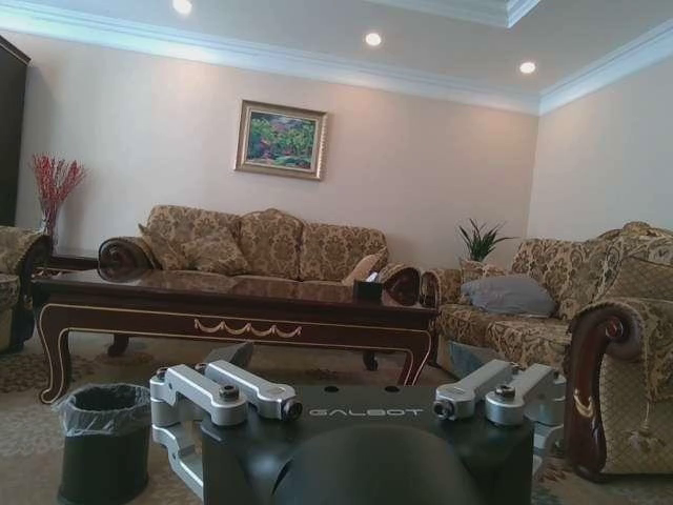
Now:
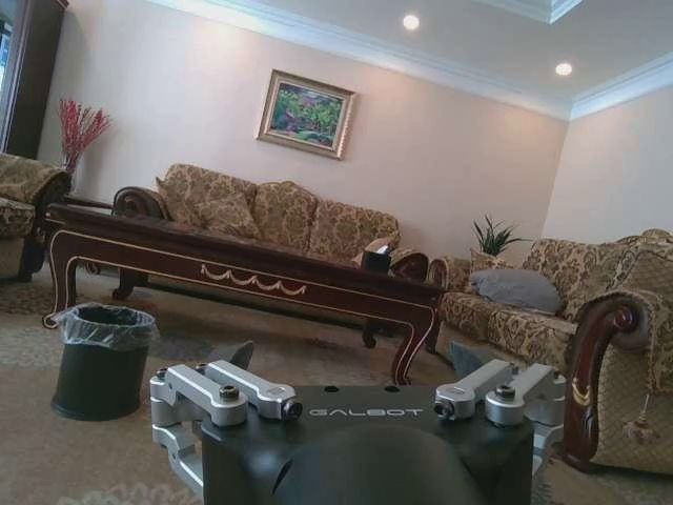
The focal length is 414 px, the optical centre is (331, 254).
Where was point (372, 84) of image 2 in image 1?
[343, 103]
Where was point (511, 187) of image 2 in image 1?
[491, 187]
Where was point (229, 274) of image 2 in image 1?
[223, 325]
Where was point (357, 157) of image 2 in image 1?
[335, 176]
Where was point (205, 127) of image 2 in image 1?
[182, 165]
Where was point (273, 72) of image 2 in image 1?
[243, 102]
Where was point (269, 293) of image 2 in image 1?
[265, 338]
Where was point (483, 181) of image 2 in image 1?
[463, 184]
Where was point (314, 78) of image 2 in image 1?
[285, 103]
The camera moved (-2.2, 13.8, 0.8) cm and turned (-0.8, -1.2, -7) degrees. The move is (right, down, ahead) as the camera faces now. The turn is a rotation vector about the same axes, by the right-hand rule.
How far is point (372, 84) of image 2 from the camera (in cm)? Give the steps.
Match in image 1: (343, 103)
Lens distortion: small
With the camera's turn undone = (343, 103) rotated by (0.8, 1.2, 7) degrees = (371, 99)
Shift in y = 99 − 84 = 15 px
Pixels from centre = 99 − 254 = -155 px
Depth = (focal length × move down − pixels from centre × move ahead) ÷ shift = (414 × 13.8 − (-155) × 0.8) ÷ 15 = (5713.2 − (-124)) ÷ 15 = 5837.2 ÷ 15 = 389.1 cm
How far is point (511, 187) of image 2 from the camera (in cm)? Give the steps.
Match in image 1: (491, 187)
Lens distortion: small
With the camera's turn undone = (491, 187) rotated by (0.8, 1.2, 7) degrees = (509, 201)
Shift in y = 201 − 187 = 14 px
Pixels from centre = 201 − 254 = -53 px
Depth = (focal length × move down − pixels from centre × move ahead) ÷ shift = (414 × 13.8 − (-53) × 0.8) ÷ 14 = (5713.2 − (-42.4)) ÷ 14 = 5755.6 ÷ 14 = 411.1 cm
